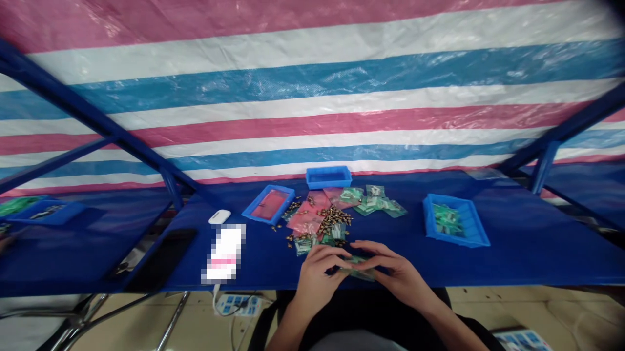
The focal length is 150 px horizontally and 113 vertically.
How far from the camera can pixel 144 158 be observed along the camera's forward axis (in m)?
0.464

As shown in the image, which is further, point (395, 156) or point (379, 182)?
point (379, 182)

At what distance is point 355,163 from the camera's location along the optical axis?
1.896 feet

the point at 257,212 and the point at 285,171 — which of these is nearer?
the point at 257,212

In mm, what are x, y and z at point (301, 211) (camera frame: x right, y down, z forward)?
(-28, 131, 440)

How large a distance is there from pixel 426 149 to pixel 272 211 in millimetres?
533

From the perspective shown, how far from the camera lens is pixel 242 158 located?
52.3 cm

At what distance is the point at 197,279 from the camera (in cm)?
33.4

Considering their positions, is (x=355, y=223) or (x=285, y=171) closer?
(x=355, y=223)

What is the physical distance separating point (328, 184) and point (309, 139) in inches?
7.86

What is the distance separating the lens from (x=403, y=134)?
0.461 meters

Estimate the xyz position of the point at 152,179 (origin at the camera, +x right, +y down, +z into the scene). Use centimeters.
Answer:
(-60.3, 1.3, 58.2)

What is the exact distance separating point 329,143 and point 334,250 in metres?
0.379

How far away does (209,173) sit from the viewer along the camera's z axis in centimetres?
56.4

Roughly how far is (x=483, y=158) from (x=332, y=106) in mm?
568

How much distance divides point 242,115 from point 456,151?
2.131 ft

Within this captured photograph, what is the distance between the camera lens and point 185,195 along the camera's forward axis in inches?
25.92

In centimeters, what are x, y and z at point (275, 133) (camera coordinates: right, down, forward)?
(-10.8, -17.1, 46.1)

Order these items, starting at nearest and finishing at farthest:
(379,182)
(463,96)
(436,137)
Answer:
1. (463,96)
2. (436,137)
3. (379,182)

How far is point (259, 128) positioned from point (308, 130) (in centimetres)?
14.0

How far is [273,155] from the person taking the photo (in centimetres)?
51.8

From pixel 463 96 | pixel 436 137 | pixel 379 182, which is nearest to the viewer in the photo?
pixel 463 96

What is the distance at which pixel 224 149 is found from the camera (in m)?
0.491
